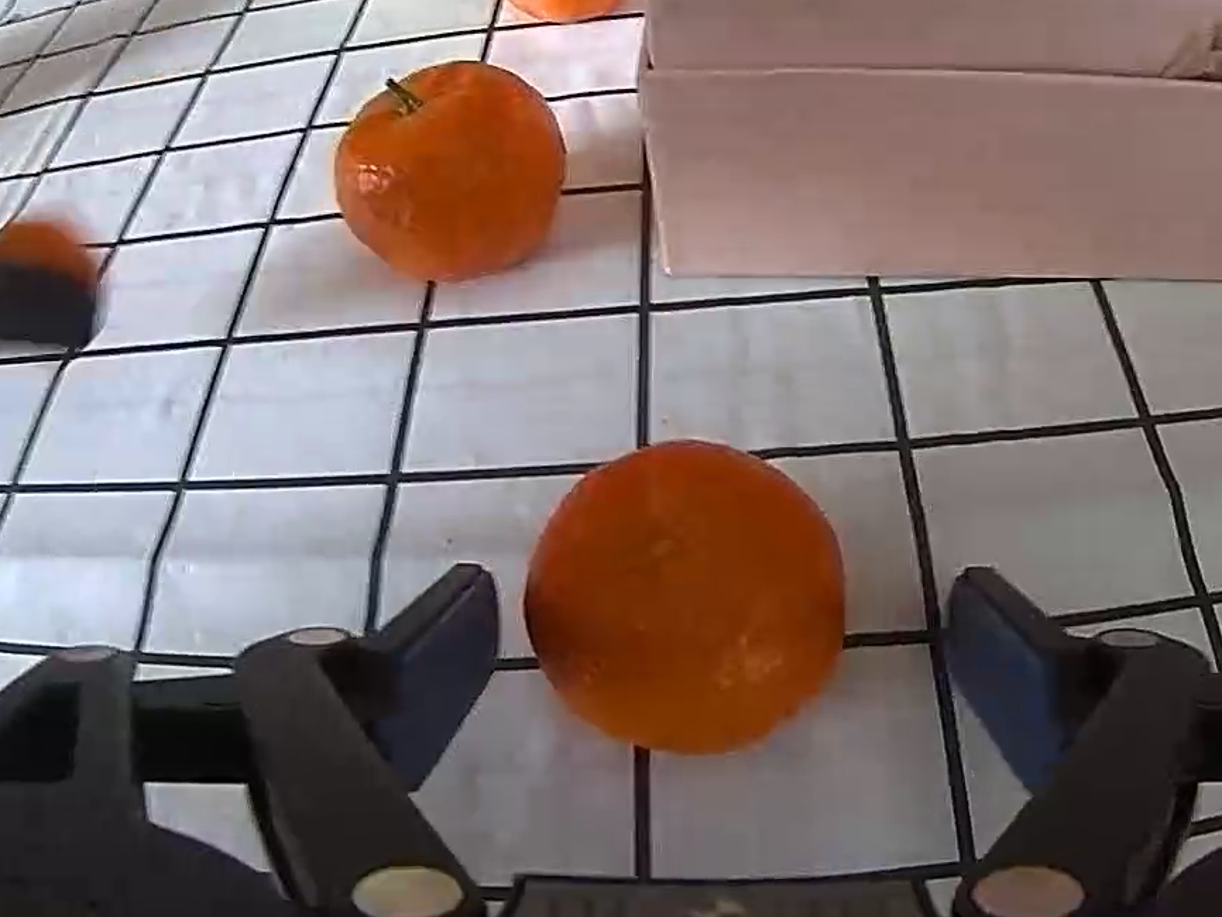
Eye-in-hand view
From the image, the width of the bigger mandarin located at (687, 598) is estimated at 3.9 cm.
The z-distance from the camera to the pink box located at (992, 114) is 18.3 cm.
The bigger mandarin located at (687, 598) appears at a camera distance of 11.7 cm.
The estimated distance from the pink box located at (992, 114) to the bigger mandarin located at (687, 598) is 10.9 cm.
